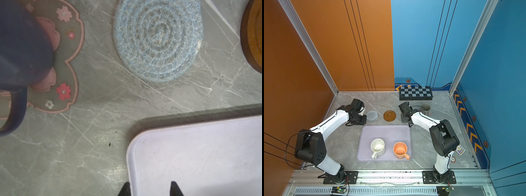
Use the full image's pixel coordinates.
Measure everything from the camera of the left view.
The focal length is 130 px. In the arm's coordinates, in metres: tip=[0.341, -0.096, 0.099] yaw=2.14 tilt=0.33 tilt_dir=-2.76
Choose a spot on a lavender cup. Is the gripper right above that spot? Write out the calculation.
Lavender cup: at (2, 44)
Where the gripper would land: (145, 145)
Offset right in the picture: about -0.100 m
Offset up in the picture: about 0.095 m
Picture right, in the arm's axes = (cos(yaw), sin(yaw)) = (cos(2.14), sin(2.14)) = (-0.539, 0.842)
Picture up, in the arm's axes = (-sin(yaw), cos(yaw)) = (-0.842, -0.539)
Move = offset right * picture right + offset up * picture up = -0.100 * (-0.539, 0.842) + 0.095 * (-0.842, -0.539) = (-0.026, -0.135) m
Goal = tip + move = (0.341, -0.096) + (-0.026, -0.135) = (0.315, -0.231) m
Length of the move = sqrt((-0.026)^2 + (-0.135)^2) = 0.137 m
Lined up (within 0.02 m)? 0.137 >= 0.02, so no
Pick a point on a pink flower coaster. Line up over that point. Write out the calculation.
Pink flower coaster: at (63, 79)
Where the gripper would land: (145, 145)
Offset right in the picture: about -0.097 m
Offset up in the picture: about 0.079 m
Picture right, in the arm's axes = (cos(yaw), sin(yaw)) = (cos(2.14), sin(2.14)) = (-0.539, 0.842)
Picture up, in the arm's axes = (-sin(yaw), cos(yaw)) = (-0.842, -0.539)
Move = offset right * picture right + offset up * picture up = -0.097 * (-0.539, 0.842) + 0.079 * (-0.842, -0.539) = (-0.014, -0.124) m
Goal = tip + move = (0.341, -0.096) + (-0.014, -0.124) = (0.327, -0.220) m
Length of the move = sqrt((-0.014)^2 + (-0.124)^2) = 0.125 m
Lined up before the move (within 0.02 m)? 0.125 >= 0.02, so no
